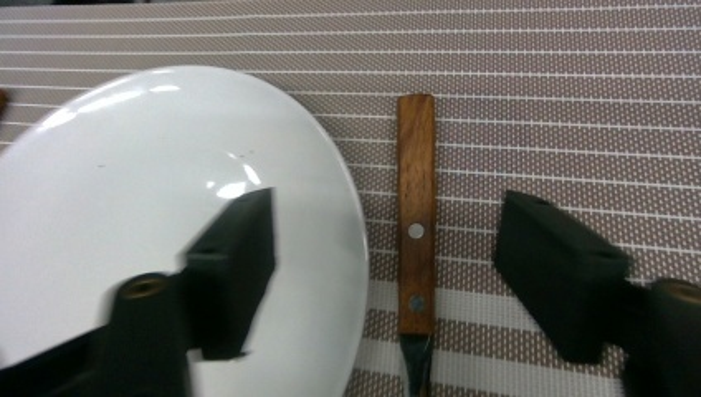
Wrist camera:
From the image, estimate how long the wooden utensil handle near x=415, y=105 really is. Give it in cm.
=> 9.7
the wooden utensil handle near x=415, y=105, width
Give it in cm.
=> 1.4
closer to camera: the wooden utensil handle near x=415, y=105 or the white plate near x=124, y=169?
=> wooden utensil handle
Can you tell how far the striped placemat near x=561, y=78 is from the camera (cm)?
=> 16.1
